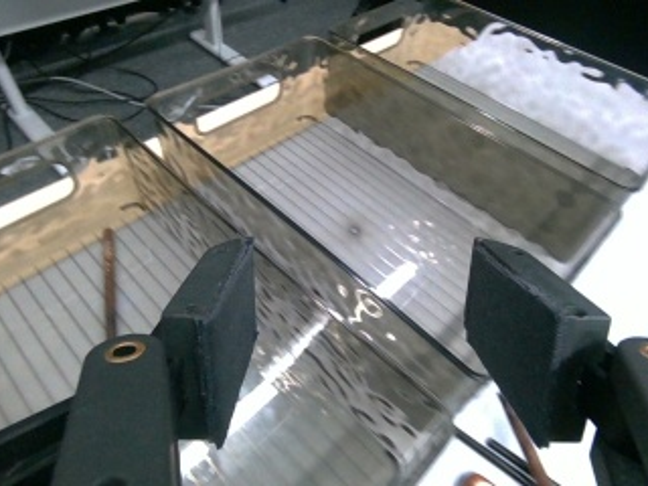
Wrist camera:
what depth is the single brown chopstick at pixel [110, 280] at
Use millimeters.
278 mm.

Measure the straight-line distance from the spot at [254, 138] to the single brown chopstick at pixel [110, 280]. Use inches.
6.4 in.

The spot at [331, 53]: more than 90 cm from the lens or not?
No.

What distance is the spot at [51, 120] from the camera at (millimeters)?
1357 mm.

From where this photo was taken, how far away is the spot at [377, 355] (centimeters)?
18.4 cm.

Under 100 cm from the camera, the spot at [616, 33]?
Yes.

